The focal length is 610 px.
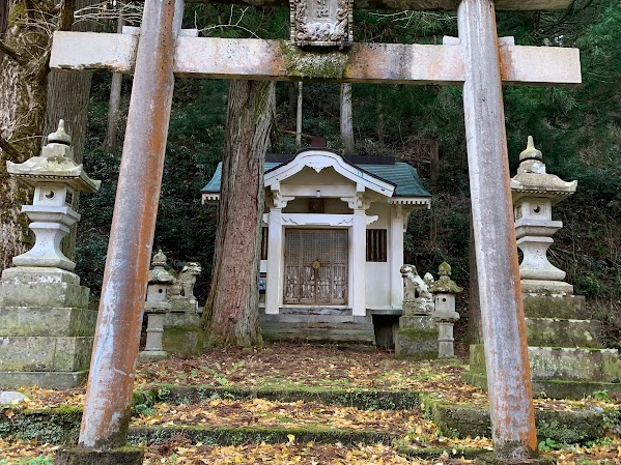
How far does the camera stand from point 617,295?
16156mm

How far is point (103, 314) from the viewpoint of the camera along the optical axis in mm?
3998

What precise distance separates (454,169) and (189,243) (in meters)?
9.17

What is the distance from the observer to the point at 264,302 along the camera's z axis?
13.7 meters

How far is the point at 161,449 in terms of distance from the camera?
14.7 feet

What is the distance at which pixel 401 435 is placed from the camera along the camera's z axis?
15.7ft

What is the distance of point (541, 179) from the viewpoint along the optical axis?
232 inches

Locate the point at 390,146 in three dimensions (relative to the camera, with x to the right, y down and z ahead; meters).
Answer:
(2.93, -3.16, 21.95)

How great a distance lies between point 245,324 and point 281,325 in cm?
253

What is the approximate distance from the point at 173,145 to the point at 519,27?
1221 cm

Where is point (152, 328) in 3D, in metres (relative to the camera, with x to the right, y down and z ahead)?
(-2.38, 1.46, 9.41)

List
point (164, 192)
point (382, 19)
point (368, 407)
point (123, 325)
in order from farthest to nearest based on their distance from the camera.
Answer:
point (164, 192) → point (382, 19) → point (368, 407) → point (123, 325)

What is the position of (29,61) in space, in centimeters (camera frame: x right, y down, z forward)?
(-307, -188, 670)

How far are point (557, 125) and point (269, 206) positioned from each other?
23.3 ft

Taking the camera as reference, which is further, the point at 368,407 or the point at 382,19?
the point at 382,19

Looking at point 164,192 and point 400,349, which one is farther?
point 164,192

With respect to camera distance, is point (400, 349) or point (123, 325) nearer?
point (123, 325)

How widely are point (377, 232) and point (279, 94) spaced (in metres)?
10.4

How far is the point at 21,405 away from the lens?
4853 mm

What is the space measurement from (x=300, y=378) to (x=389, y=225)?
767 cm

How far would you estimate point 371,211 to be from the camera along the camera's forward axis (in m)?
14.5

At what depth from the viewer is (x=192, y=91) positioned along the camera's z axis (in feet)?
74.8

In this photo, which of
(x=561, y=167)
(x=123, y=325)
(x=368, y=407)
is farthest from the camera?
(x=561, y=167)
